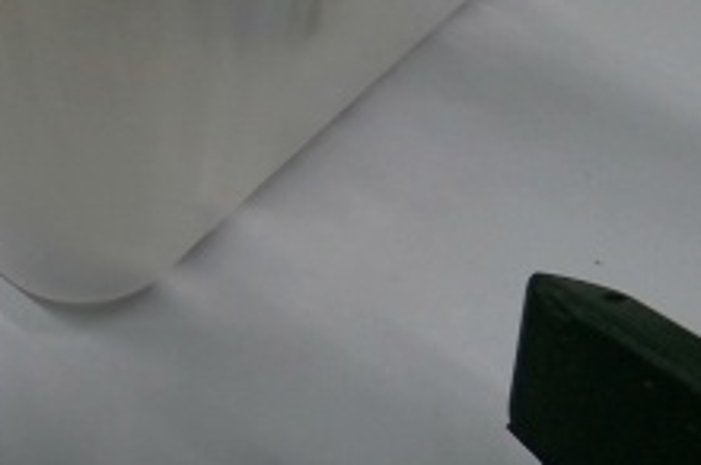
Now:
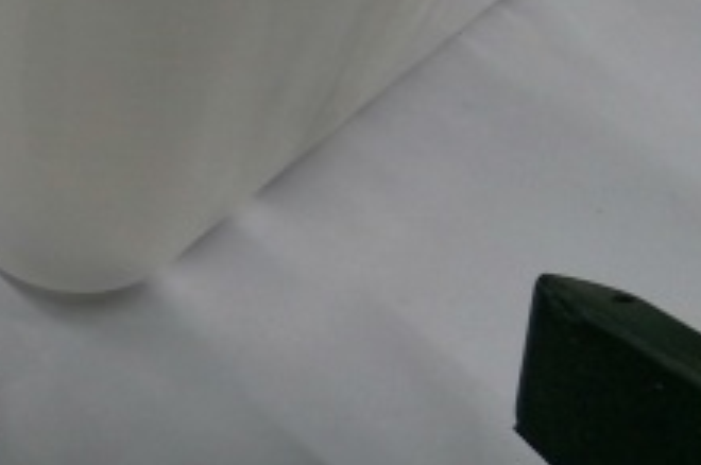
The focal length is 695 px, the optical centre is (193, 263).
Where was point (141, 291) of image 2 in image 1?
[149, 296]
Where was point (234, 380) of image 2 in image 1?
[237, 363]
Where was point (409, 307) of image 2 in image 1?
[400, 283]
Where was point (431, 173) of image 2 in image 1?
[417, 162]
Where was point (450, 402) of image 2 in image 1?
[444, 364]
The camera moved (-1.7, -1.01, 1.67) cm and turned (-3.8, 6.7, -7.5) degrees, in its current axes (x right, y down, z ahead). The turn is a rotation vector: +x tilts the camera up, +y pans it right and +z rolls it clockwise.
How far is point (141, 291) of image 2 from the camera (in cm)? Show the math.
In image 1: (149, 296)
Lens distortion: small
With the camera's turn undone = (149, 296) rotated by (3.8, -6.7, 7.5) degrees = (66, 239)
Parallax in x = 66 − 141 = -75 px
Pixels from centre = 66 − 193 = -127 px
Depth = (focal length × move right − pixels from centre × move ahead) ÷ parallax = (695 × (-1.7) − (-127) × 1.67) ÷ (-75) = (-1181.5 − (-212.09)) ÷ (-75) = -969.41 ÷ (-75) = 12.9 cm
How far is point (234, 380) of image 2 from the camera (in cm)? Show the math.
In image 1: (237, 363)
Lens distortion: small
With the camera's turn undone = (237, 363) rotated by (3.8, -6.7, 7.5) degrees = (145, 316)
Parallax in x = 145 − 234 = -89 px
Pixels from centre = 145 − 193 = -48 px
Depth = (focal length × move right − pixels from centre × move ahead) ÷ parallax = (695 × (-1.7) − (-48) × 1.67) ÷ (-89) = (-1181.5 − (-80.16)) ÷ (-89) = -1101.34 ÷ (-89) = 12.4 cm
